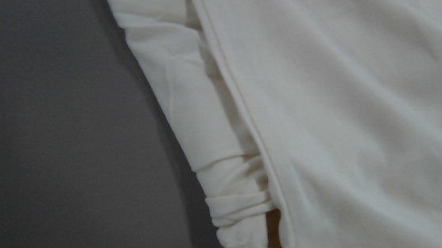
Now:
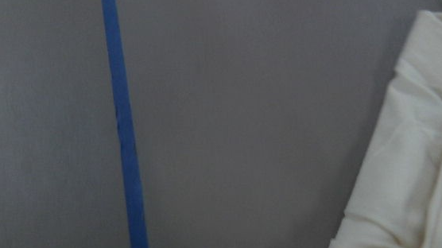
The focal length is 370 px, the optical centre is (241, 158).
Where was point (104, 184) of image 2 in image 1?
out of view
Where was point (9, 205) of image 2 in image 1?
out of view
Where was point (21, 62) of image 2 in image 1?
out of view
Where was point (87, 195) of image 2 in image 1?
out of view
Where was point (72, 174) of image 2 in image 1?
out of view
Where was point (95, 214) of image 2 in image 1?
out of view
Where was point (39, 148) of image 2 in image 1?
out of view
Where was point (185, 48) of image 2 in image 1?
out of view
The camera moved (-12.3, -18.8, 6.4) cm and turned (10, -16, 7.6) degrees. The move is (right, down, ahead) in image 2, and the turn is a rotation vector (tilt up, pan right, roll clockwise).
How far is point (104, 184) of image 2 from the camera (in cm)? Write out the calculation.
In image 1: out of view, so can't triangulate
Estimated depth ≈ 21.4 cm
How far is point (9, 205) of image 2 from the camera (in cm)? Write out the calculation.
In image 1: out of view, so can't triangulate
Estimated depth ≈ 22.2 cm
